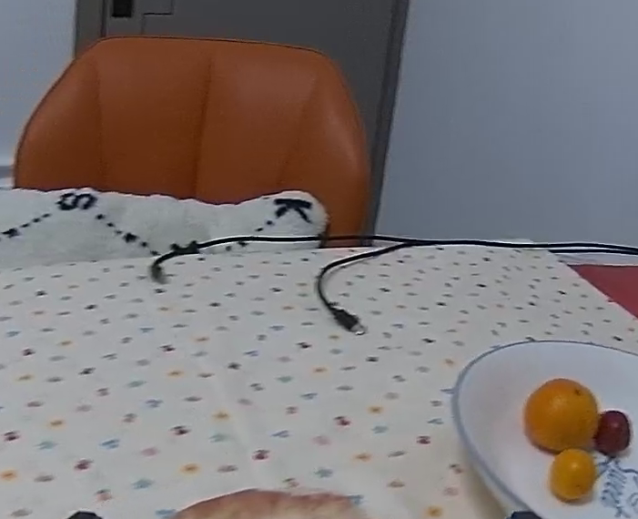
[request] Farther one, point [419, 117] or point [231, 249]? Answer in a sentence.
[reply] That's point [419, 117].
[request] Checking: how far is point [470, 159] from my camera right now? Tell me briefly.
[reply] About 1609 millimeters.
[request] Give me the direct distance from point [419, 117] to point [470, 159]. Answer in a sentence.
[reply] It's about 272 millimeters.
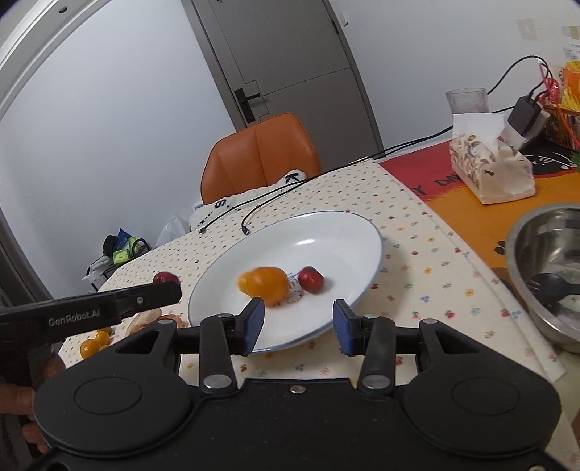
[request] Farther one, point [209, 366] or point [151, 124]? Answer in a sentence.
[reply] That's point [151, 124].
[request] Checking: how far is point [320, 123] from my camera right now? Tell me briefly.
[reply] About 1662 millimeters.
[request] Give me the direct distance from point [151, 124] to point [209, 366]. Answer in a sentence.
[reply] It's about 1949 millimeters.
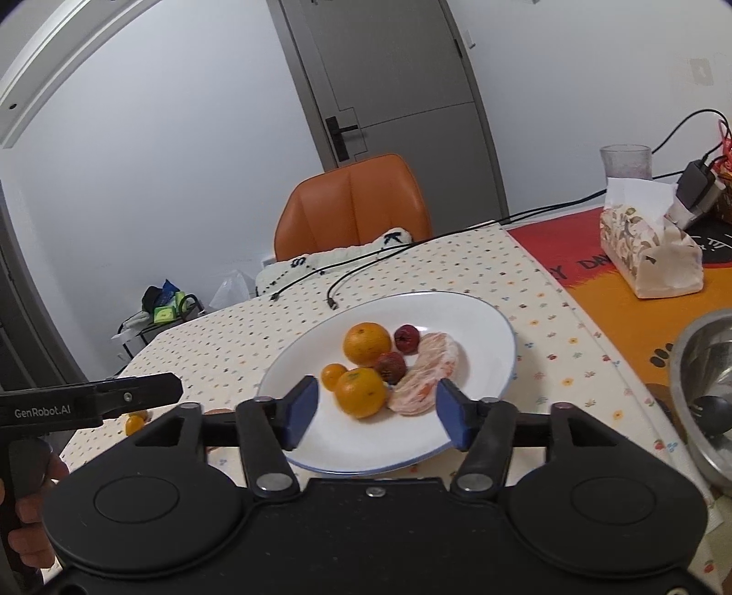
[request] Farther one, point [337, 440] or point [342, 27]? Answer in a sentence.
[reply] That's point [342, 27].
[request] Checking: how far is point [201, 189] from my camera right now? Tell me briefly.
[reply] About 1663 millimeters.
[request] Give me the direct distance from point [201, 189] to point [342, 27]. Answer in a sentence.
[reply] It's about 1165 millimeters.
